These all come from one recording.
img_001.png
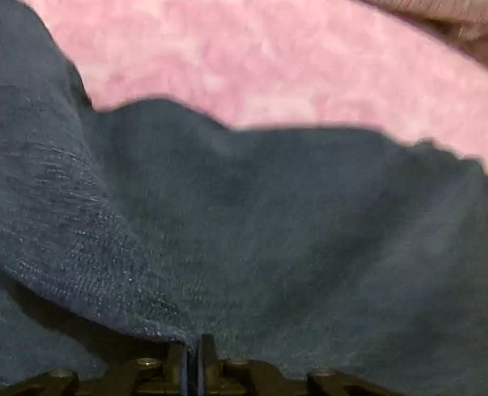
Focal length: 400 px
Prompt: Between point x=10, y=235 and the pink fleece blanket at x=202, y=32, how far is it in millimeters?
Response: 359 millimeters

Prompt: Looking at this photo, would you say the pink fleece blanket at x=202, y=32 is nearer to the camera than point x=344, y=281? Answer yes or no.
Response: no

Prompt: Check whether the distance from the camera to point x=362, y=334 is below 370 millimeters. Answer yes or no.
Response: yes

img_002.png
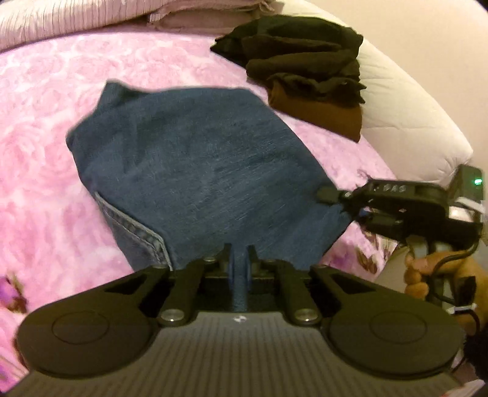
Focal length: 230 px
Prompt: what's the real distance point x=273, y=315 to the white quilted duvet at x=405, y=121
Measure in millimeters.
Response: 678 millimeters

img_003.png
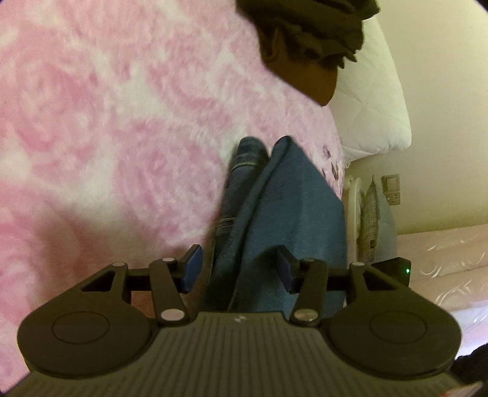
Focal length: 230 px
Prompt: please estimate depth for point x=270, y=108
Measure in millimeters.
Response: 324 millimeters

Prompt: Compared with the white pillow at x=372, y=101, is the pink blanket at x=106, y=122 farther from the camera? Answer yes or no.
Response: no

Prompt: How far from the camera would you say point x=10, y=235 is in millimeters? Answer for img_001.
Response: 155 millimeters

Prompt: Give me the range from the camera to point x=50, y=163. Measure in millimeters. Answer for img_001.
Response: 169 millimeters

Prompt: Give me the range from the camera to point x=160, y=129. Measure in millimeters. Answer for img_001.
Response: 246 millimeters

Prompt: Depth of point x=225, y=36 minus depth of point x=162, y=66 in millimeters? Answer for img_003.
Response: 82 millimeters

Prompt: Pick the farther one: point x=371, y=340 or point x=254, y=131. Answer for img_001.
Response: point x=254, y=131

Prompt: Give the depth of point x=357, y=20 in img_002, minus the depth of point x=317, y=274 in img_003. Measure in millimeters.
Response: 490 millimeters

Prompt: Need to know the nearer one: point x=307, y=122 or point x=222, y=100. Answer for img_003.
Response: point x=222, y=100

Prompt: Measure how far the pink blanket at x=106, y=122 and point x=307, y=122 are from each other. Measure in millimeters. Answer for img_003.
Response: 378 millimeters

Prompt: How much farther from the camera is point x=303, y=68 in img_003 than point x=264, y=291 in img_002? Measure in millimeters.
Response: 279 millimeters

